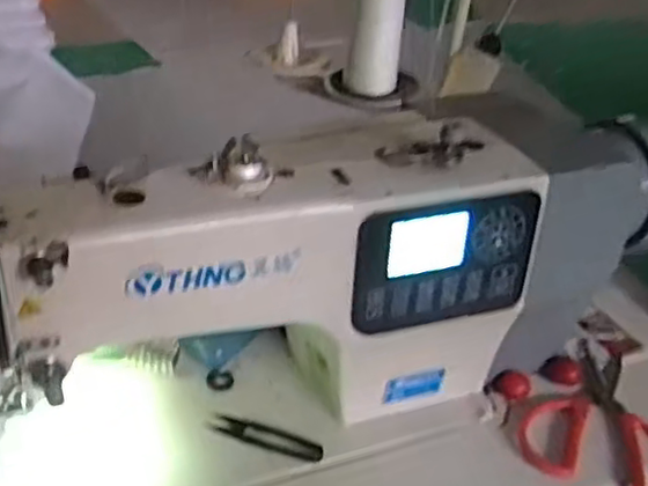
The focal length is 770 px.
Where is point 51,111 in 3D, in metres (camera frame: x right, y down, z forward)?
(-0.554, -0.269, 1.510)

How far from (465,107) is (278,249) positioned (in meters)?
0.364

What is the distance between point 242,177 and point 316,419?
0.251 metres

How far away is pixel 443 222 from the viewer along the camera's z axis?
1.886 feet

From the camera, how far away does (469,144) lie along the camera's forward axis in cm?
62.0

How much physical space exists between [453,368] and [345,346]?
12.7cm

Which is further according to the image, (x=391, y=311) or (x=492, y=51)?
(x=492, y=51)

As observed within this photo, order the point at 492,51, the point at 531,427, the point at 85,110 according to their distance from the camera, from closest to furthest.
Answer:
the point at 531,427, the point at 492,51, the point at 85,110

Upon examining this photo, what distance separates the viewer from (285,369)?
709mm

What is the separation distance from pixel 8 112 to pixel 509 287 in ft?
3.772

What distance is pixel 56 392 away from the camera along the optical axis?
487mm

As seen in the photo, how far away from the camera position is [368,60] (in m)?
1.006

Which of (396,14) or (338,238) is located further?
(396,14)

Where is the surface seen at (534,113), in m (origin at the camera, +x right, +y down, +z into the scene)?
(0.193, -0.120, 0.755)

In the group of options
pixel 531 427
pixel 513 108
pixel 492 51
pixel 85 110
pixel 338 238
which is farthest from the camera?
pixel 85 110

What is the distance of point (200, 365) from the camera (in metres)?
0.700

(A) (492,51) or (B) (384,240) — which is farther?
(A) (492,51)

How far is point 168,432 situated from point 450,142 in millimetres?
342

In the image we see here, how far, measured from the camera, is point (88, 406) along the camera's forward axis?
662 millimetres

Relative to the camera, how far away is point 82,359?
0.678m

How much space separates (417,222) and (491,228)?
63 millimetres

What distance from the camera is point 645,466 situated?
26.34 inches

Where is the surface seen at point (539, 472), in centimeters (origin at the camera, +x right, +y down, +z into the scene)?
(17.3, 18.7, 65.5)
